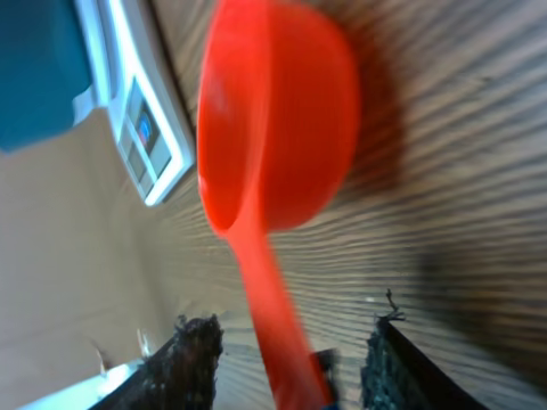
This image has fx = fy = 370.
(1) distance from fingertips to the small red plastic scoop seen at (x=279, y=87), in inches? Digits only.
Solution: 2.4
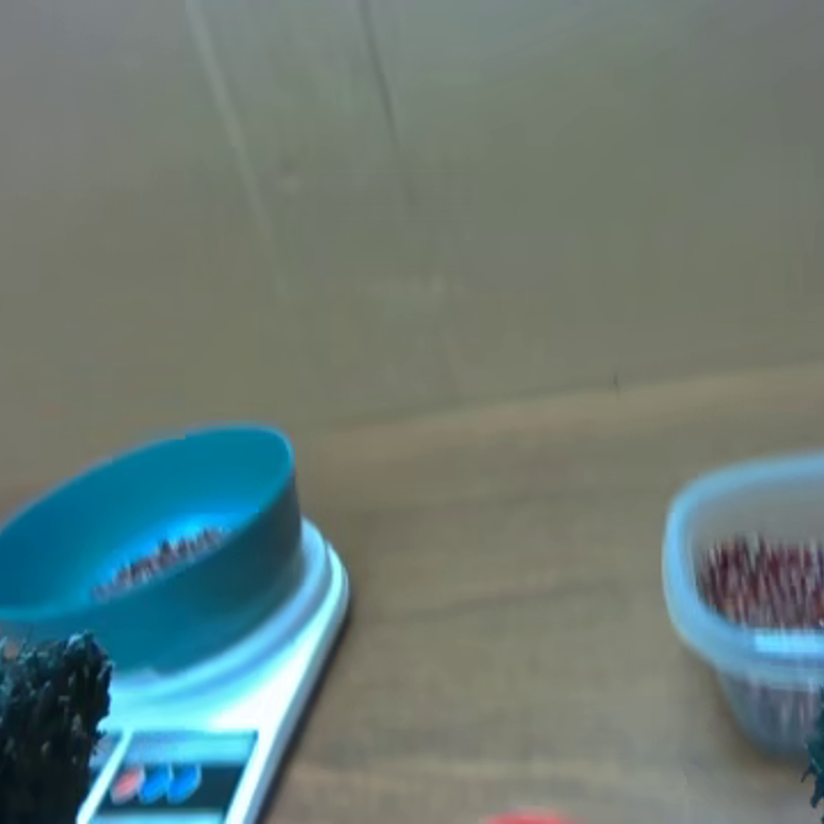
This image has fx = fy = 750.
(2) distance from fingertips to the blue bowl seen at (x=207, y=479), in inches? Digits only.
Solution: 15.8
